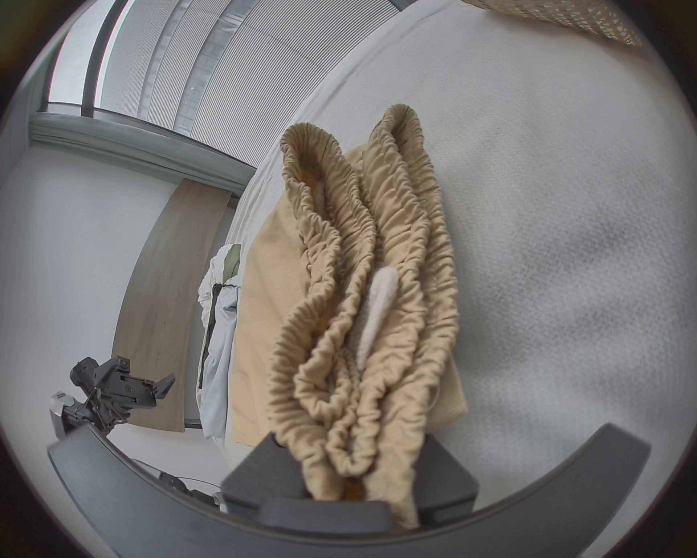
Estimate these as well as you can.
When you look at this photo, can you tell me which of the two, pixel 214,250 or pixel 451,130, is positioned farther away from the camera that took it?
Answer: pixel 214,250
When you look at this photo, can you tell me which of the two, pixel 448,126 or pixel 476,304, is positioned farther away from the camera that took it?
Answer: pixel 448,126
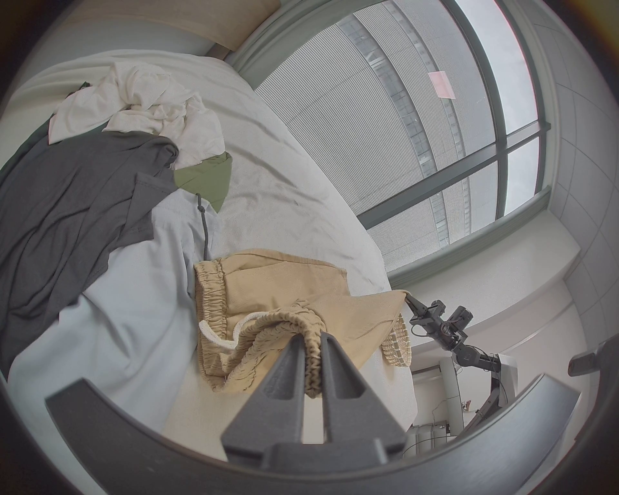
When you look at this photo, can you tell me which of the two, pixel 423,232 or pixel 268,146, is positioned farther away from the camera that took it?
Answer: pixel 423,232
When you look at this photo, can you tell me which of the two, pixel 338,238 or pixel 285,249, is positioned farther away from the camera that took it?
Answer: pixel 338,238
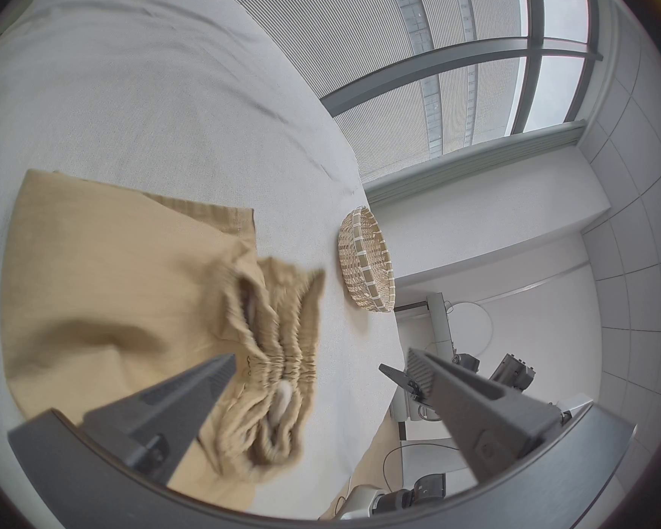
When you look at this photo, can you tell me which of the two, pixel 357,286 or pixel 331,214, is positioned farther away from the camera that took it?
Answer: pixel 331,214
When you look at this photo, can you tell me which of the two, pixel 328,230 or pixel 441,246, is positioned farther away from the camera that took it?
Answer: pixel 441,246
